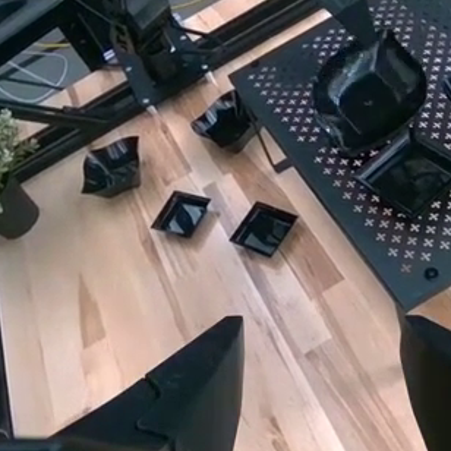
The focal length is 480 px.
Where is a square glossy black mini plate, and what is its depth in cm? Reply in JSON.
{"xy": [261, 235], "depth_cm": 55.9}
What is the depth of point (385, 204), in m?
0.36
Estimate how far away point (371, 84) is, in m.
0.39
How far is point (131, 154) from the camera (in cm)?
67.7
